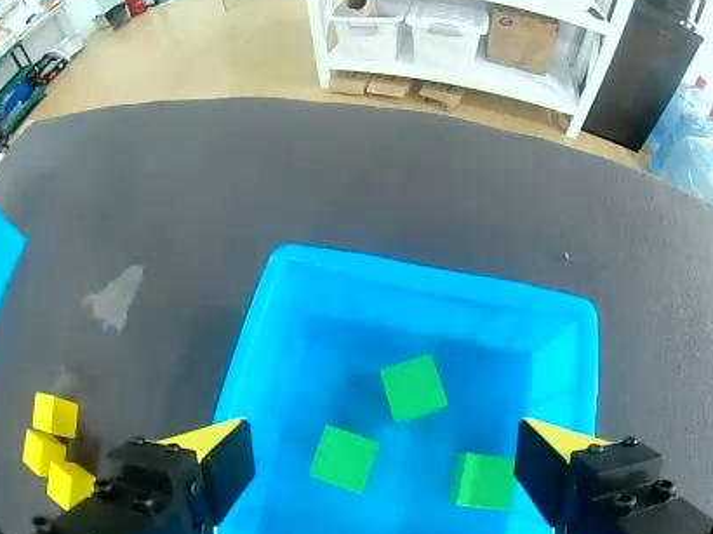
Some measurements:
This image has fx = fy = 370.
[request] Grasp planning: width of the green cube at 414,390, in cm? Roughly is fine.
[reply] 3 centimetres
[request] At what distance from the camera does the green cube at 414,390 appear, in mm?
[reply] 186 millimetres
